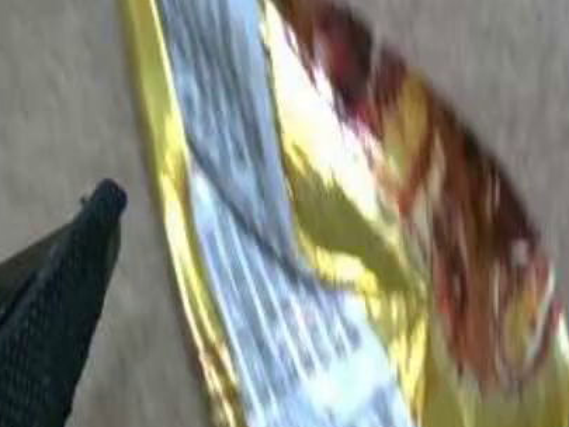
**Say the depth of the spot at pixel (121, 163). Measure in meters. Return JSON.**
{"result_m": 0.18}

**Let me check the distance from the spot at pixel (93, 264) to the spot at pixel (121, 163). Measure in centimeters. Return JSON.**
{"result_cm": 7}

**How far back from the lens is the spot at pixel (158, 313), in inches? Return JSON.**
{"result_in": 7}

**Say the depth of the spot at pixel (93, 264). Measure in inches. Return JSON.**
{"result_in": 5}

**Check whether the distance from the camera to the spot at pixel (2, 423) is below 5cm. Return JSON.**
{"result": false}

